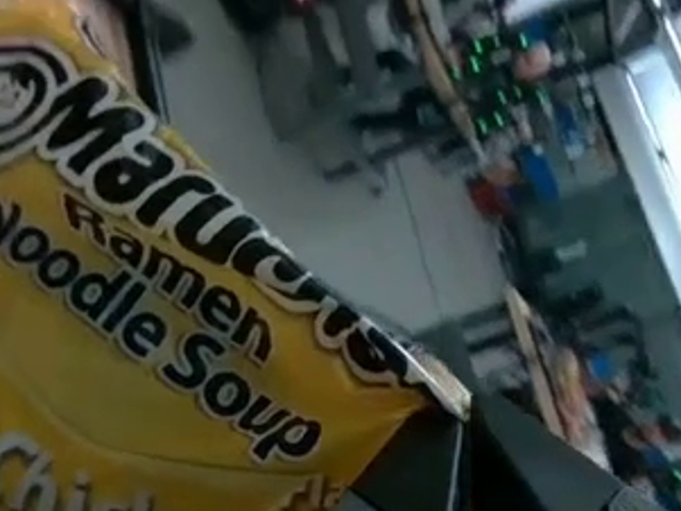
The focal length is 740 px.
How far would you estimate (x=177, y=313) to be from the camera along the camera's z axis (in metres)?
0.113

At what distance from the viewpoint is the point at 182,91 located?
286.9 centimetres

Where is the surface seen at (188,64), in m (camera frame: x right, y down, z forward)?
(-0.582, -0.740, 2.997)

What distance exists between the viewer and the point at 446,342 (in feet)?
10.935

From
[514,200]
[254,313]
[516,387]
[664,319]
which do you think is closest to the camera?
[254,313]

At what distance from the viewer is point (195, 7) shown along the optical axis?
327.6cm

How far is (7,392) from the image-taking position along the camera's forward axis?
0.119 metres

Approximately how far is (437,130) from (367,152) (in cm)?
40.3

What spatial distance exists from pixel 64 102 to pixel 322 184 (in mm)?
3931

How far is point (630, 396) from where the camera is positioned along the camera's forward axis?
3719 mm

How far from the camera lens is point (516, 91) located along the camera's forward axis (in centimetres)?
392.5

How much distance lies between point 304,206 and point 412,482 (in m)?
3.592

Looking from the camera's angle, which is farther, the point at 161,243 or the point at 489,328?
the point at 489,328

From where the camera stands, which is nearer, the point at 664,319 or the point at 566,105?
the point at 664,319

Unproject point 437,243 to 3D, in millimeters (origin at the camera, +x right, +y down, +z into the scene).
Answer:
(598, -73, 4470)

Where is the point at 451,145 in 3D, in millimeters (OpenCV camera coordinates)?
(607, -590, 4004)

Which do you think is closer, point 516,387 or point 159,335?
point 159,335

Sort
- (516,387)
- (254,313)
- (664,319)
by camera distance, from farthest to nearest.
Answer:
1. (664,319)
2. (516,387)
3. (254,313)

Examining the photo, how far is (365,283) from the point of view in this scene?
4076mm

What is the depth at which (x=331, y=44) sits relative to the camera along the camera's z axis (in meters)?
3.871

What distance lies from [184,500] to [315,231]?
3549 millimetres

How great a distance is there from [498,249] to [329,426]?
4390 millimetres

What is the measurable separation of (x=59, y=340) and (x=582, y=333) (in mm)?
4224
